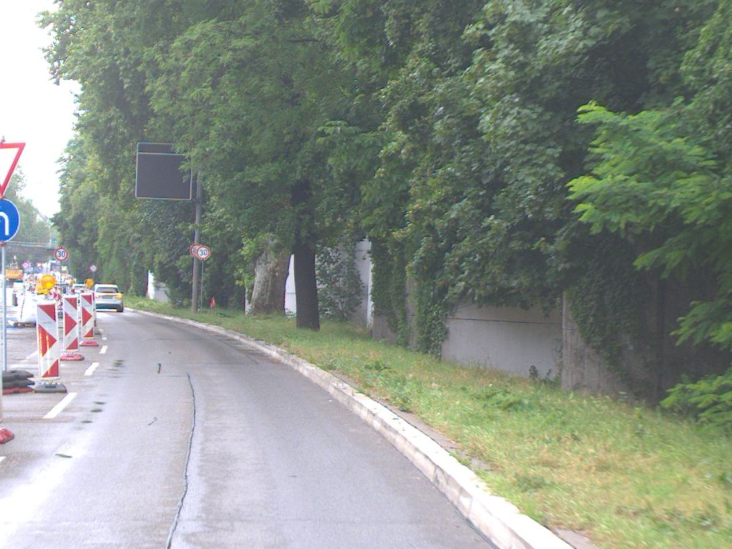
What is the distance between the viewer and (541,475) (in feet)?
53.1

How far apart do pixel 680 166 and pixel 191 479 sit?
862 cm

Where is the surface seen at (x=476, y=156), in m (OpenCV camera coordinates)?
(1.59, -1.69, 34.45)

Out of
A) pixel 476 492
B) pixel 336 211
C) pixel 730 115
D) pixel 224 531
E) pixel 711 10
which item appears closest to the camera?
pixel 224 531

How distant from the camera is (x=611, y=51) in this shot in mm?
28280

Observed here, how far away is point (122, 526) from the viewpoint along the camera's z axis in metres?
14.5

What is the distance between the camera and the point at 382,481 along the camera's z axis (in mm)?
18081

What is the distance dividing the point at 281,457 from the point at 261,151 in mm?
47811

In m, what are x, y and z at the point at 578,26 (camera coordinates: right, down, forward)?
(2.36, -2.74, 26.68)

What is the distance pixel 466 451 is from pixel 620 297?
51.4 ft

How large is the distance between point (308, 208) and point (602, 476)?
164ft

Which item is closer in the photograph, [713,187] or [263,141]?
[713,187]

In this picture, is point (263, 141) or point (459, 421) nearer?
point (459, 421)

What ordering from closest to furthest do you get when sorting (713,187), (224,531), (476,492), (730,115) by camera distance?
(224,531) < (476,492) < (730,115) < (713,187)

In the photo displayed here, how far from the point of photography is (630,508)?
14249 millimetres

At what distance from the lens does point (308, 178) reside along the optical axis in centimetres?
6648

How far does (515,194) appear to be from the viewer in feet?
104

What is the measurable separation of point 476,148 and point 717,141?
9.37 metres

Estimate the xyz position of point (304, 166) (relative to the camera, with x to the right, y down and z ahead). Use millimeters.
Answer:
(-1710, -3006, 66884)

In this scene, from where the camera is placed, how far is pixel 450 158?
116 ft

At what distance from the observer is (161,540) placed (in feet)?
45.2

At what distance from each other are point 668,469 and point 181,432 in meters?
7.47

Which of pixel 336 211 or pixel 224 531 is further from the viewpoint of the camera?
pixel 336 211
